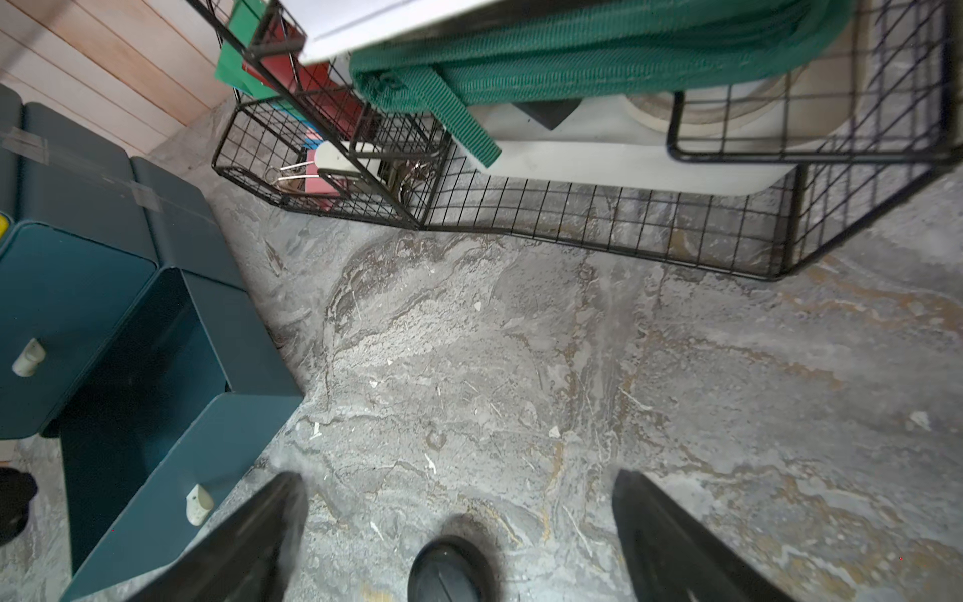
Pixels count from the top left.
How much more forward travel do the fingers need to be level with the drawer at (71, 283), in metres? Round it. 0.15 m
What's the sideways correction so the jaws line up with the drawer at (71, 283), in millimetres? left 282 mm
